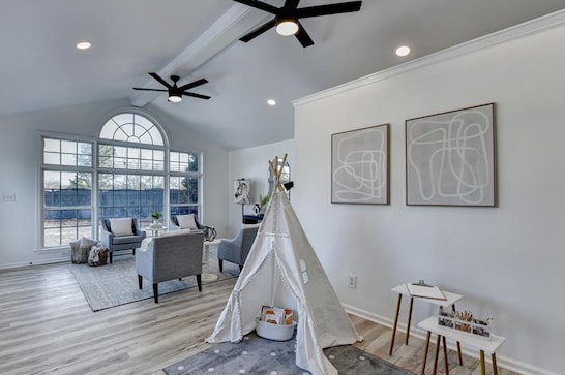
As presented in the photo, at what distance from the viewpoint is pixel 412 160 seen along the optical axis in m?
3.02

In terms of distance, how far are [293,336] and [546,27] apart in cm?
329

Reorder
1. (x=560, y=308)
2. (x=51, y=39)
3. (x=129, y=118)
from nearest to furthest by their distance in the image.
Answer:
(x=560, y=308) < (x=51, y=39) < (x=129, y=118)

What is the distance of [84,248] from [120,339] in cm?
352

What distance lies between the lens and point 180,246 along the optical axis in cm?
389

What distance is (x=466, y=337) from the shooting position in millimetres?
2074

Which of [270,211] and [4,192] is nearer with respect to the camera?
[270,211]

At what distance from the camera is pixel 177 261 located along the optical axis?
3.88 metres

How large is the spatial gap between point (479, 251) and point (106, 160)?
6836 millimetres

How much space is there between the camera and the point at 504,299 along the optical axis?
8.30ft

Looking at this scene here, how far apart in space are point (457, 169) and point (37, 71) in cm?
483

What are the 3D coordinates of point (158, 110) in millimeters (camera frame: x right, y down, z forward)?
(-3018, -1885, 7127)

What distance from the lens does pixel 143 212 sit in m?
7.05

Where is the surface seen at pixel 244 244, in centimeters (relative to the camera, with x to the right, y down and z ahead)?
(-62, 91, 480)

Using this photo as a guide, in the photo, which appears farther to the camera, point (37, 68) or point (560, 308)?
point (37, 68)

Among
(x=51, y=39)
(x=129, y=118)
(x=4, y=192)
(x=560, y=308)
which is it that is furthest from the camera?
(x=129, y=118)

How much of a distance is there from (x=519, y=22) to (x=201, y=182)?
23.0 feet

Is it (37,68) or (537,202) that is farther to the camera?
(37,68)

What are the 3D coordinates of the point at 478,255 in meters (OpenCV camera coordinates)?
(1.65, 0.58, 2.66)

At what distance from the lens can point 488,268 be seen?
2604 millimetres

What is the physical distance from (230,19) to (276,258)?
2.55 m

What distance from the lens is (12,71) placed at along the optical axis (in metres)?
3.31

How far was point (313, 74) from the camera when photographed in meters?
4.32
